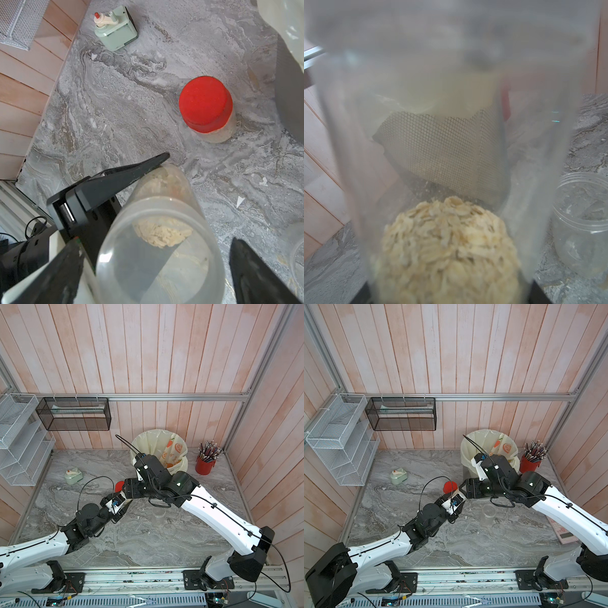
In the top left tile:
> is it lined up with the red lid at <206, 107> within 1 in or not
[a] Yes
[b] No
[b]
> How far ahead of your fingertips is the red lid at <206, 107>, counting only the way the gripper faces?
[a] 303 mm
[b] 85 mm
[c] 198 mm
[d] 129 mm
[c]
